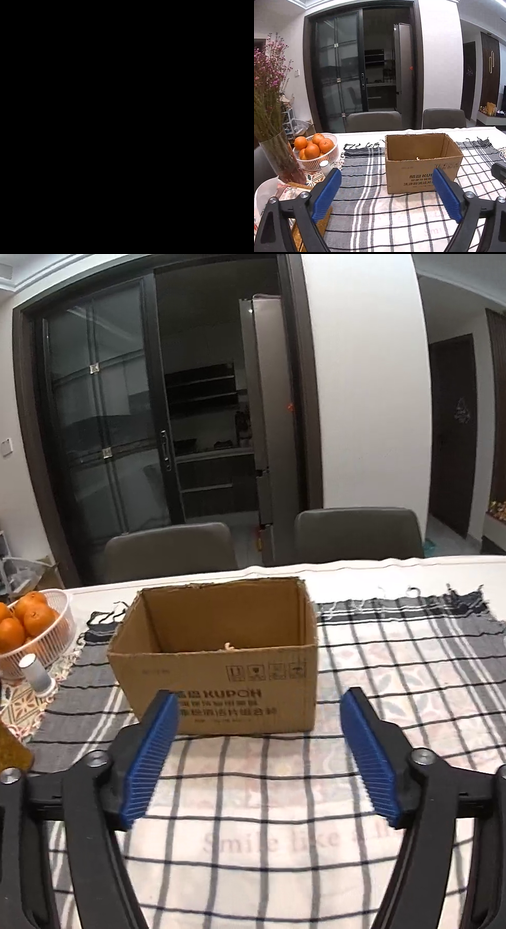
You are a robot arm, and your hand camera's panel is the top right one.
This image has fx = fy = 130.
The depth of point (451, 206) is 65 mm.
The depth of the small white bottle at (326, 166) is 430 mm.
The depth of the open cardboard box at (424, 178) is 333 mm.
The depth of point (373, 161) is 542 mm.
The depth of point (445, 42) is 1189 mm.
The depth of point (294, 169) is 379 mm.
